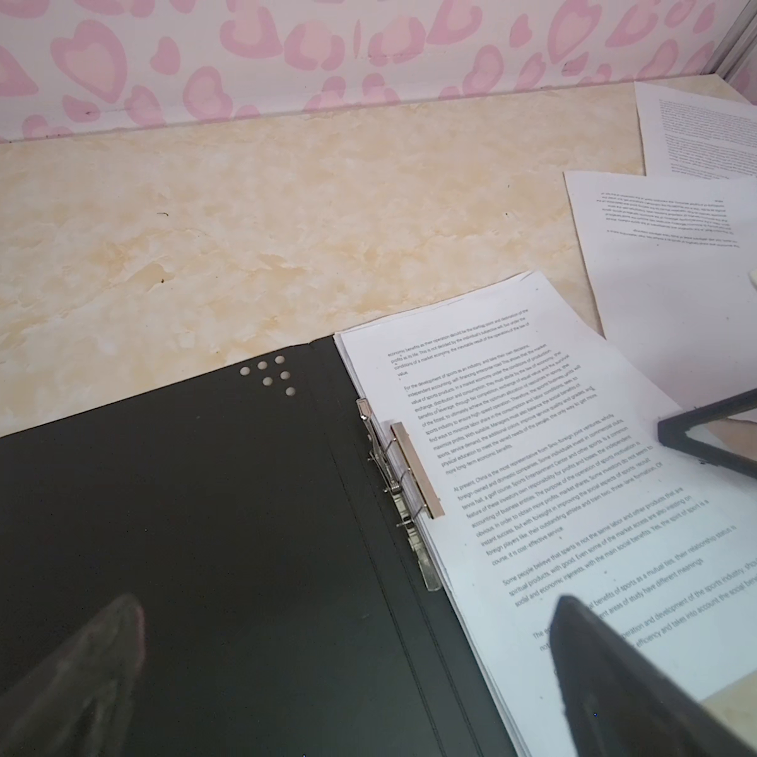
The folder near column 220, row 498 lies roughly 22.6 cm from the fingertips.
